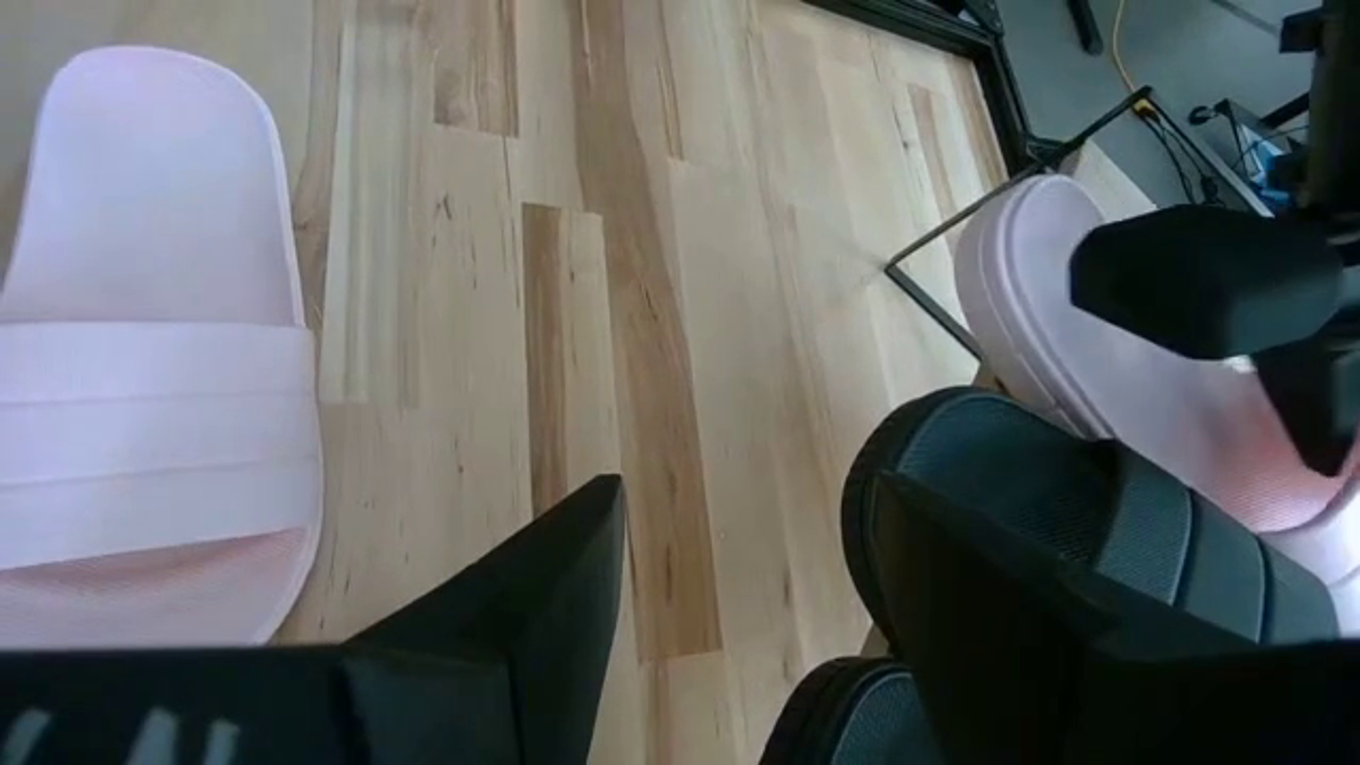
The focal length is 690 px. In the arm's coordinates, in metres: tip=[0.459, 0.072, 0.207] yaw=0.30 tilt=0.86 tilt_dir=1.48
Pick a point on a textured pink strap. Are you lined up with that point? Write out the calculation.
Textured pink strap: at (158, 413)
Going straight down, the gripper lands at: (511, 615)
Offset right in the image ≈ -0.125 m
Offset up in the image ≈ 0.048 m
Image right, in the arm's axes = (cos(yaw), sin(yaw)) = (cos(0.30), sin(0.30)) = (0.955, 0.296)
Image up, in the arm's axes = (-sin(yaw), cos(yaw)) = (-0.296, 0.955)
Move = offset right · image right + offset up · image up = -0.125 · (0.955, 0.296) + 0.048 · (-0.296, 0.955) = (-0.134, 0.009) m
Goal = tip + move = (0.459, 0.072) + (-0.134, 0.009) = (0.325, 0.081) m
Distance to move = √((-0.134)² + 0.009²) = 0.134 m
Lined up (within 0.02 m)? 0.134 ≥ 0.02, so no
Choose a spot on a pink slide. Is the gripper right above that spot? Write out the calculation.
Pink slide: at (1112, 385)
Going straight down, the gripper lands at: (511, 615)
Offset right in the image ≈ 0.158 m
Offset up in the image ≈ 0.064 m
Image right, in the arm's axes = (cos(yaw), sin(yaw)) = (cos(0.30), sin(0.30)) = (0.955, 0.296)
Image up, in the arm's axes = (-sin(yaw), cos(yaw)) = (-0.296, 0.955)
Move = offset right · image right + offset up · image up = 0.158 · (0.955, 0.296) + 0.064 · (-0.296, 0.955) = (0.132, 0.108) m
Goal = tip + move = (0.459, 0.072) + (0.132, 0.108) = (0.591, 0.180) m
Distance to move = √(0.132² + 0.108²) = 0.171 m
Lined up (within 0.02 m)? 0.171 ≥ 0.02, so no
